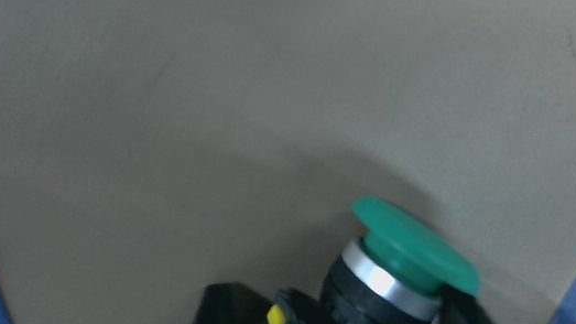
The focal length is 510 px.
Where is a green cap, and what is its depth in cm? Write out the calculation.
Location: (419, 259)
Edge pixels: (352, 208), (464, 292)
Apparent size = sqrt((464 - 352)**2 + (292 - 208)**2) = 140 px
Physical size ~ 3.6 cm
Distance = focal length * physical size / apparent size = 510 * 3.6 / 140 = 13.1 cm
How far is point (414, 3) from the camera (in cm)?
15.3
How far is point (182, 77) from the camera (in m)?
0.144
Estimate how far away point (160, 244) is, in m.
0.147
